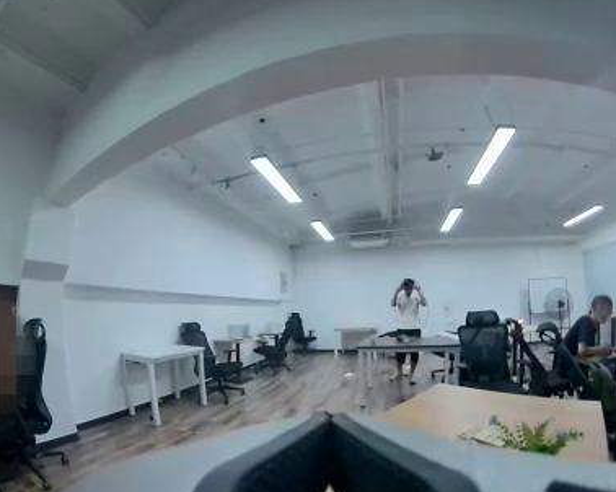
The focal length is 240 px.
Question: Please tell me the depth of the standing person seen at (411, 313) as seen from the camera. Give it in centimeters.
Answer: About 322.8 centimeters.

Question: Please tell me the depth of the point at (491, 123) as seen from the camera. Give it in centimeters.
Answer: About 251.2 centimeters.

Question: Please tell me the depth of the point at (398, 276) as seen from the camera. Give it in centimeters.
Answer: About 545.6 centimeters.

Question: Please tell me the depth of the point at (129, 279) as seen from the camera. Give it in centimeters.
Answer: About 244.3 centimeters.

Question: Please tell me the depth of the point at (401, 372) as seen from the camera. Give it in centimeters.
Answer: About 317.1 centimeters.

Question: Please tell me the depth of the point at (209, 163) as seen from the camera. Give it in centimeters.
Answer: About 330.7 centimeters.

